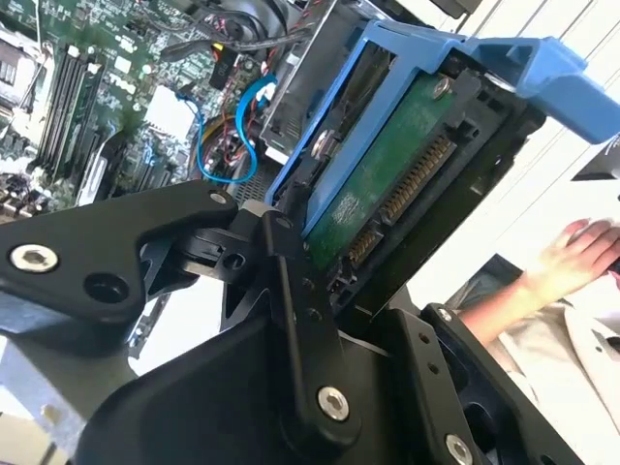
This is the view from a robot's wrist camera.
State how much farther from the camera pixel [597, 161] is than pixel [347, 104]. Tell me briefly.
That's about 31.8 cm.

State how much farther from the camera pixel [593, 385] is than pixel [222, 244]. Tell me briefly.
That's about 54.4 cm.

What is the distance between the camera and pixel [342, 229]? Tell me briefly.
I'd estimate 11.6 cm.

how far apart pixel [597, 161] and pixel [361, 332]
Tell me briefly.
52.1 cm

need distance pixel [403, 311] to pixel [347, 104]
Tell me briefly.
9.6 cm or so.

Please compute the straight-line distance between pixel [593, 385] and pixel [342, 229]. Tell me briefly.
About 76.1 cm apart.

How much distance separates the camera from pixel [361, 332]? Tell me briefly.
Roughly 11.4 cm.

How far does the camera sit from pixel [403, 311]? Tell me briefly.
Depth: 10.5 cm.

